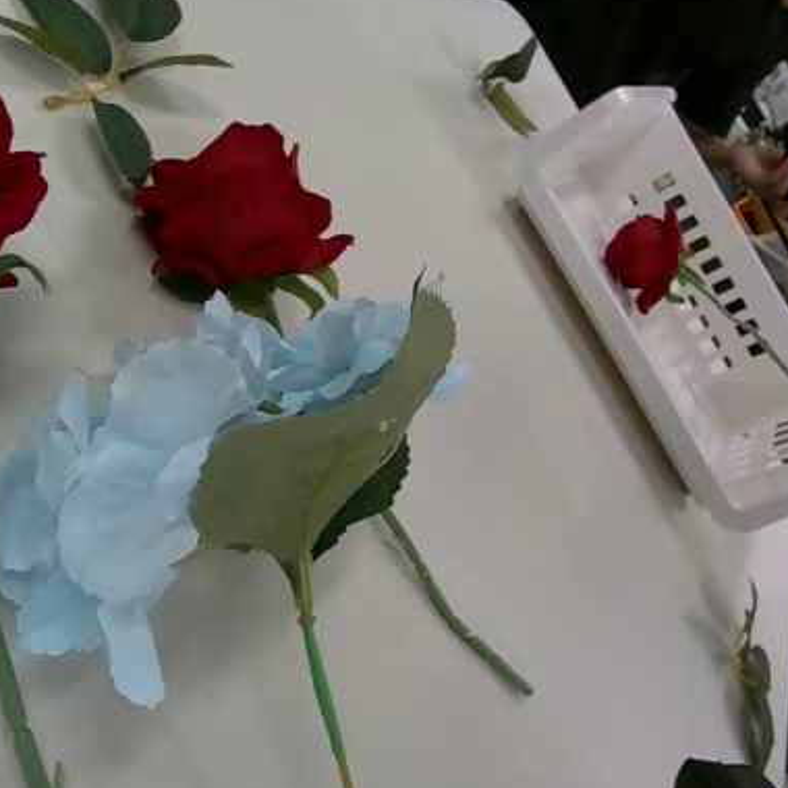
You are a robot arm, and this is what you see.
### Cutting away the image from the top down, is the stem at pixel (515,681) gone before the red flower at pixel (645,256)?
no

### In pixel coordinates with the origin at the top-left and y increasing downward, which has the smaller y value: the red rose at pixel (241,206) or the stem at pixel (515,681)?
the red rose

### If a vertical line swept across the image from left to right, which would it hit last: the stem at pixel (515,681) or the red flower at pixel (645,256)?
the red flower

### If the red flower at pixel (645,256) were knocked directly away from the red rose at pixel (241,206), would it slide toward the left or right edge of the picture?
right

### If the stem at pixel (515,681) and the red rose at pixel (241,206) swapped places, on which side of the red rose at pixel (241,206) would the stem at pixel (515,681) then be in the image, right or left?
left

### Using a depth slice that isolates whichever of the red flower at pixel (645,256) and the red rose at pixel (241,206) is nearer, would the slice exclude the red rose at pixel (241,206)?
no

